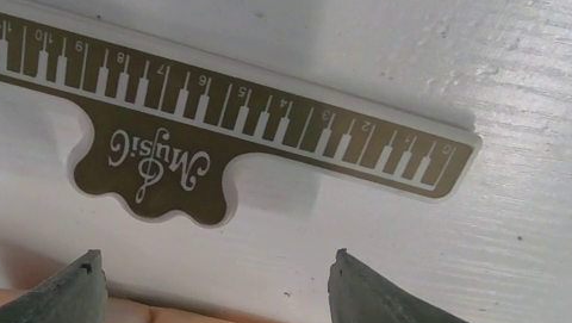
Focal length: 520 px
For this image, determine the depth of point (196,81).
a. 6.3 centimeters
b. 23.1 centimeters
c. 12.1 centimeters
c
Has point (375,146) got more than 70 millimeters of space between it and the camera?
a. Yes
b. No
a
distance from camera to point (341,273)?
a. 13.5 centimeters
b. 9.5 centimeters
a
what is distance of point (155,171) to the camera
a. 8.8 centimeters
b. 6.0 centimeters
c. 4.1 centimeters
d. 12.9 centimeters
d
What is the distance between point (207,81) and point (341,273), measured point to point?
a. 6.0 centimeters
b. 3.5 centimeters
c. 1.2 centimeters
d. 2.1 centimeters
a
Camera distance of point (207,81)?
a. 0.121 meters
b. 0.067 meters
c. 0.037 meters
a
